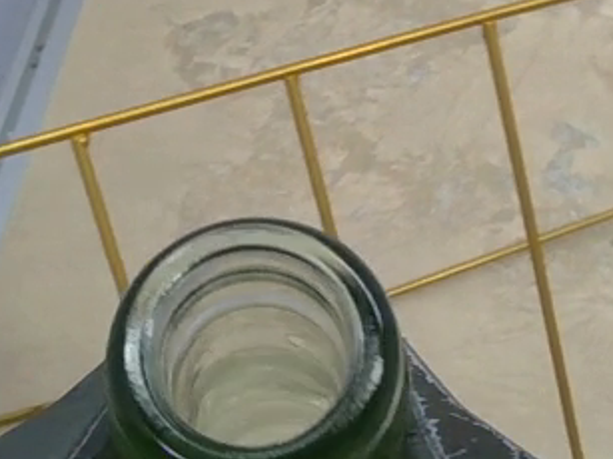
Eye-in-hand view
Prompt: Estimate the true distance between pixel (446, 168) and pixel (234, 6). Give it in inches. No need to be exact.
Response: 8 inches.

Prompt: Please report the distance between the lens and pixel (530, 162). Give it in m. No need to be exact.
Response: 0.55 metres.

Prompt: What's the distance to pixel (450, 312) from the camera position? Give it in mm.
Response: 501 millimetres.

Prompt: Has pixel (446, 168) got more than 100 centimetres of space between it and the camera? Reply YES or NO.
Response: NO.

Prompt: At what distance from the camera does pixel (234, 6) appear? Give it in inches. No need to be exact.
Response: 25 inches.

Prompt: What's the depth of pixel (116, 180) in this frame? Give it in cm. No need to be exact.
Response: 55 centimetres.

